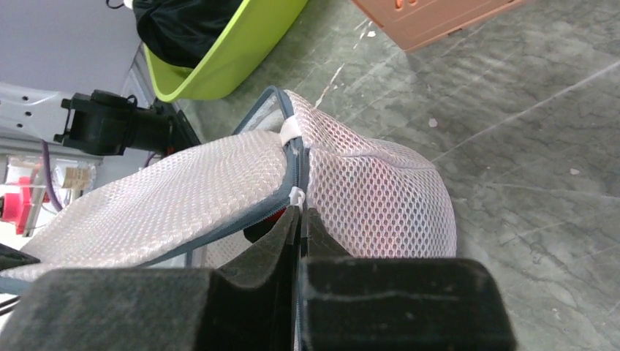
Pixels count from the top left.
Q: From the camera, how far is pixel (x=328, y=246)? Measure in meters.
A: Roughly 0.093 m
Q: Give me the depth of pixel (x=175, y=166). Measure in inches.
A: Roughly 8.2 in
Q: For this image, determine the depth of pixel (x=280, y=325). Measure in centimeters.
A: Roughly 6.3 cm
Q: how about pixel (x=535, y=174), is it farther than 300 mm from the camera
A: No
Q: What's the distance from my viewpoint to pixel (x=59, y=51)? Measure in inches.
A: Roughly 24.3 in
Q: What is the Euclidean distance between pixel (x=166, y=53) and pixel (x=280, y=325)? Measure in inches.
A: Roughly 17.9 in
